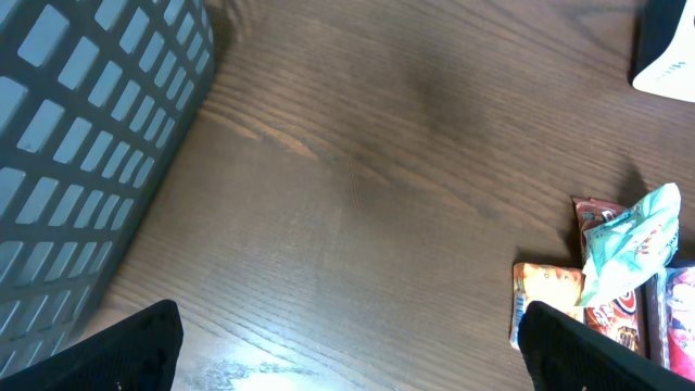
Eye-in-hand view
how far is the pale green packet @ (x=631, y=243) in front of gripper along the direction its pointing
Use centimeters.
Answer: About 17.2 cm.
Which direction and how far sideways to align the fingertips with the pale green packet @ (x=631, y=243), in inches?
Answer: 9.2 in right.
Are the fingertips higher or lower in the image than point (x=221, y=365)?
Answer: Higher.
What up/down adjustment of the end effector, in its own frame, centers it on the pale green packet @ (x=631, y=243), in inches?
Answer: 3.6 in down.
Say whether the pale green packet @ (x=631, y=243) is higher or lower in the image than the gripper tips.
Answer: Higher.
